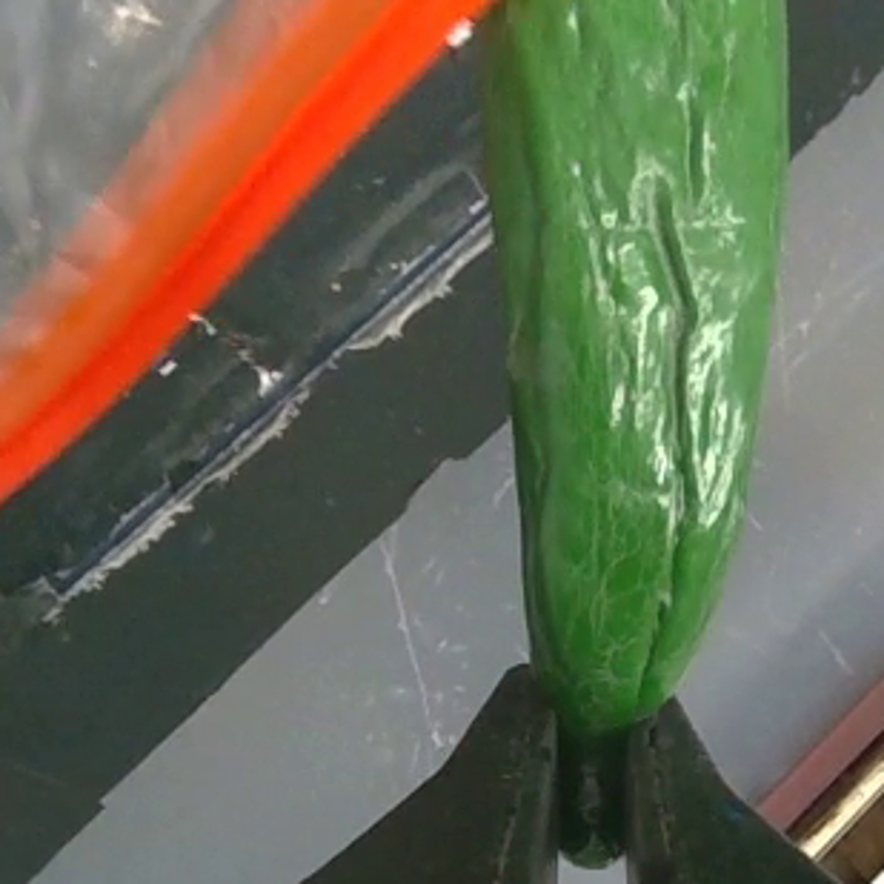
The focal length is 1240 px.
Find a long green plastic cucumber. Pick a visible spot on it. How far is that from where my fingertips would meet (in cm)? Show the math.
Where the fingertips would meet: pixel (590, 686), depth ~ 14.9 cm
Long green plastic cucumber: pixel (636, 127), depth ~ 10.1 cm
Ahead = object depth - fingertip depth = 10.1 - 14.9 = -4.8 cm
Right of the fingertips ~ 0.5 cm
Down from the fingertips ~ -5.1 cm
Straight-line distance = sqrt(ahead**2 + right**2 + down**2) = sqrt((-4.8)**2 + 0.5**2 + (-5.1)**2) = 7.0 cm
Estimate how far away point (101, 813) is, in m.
0.31
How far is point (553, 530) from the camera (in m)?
0.11
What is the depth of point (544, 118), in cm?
10.1
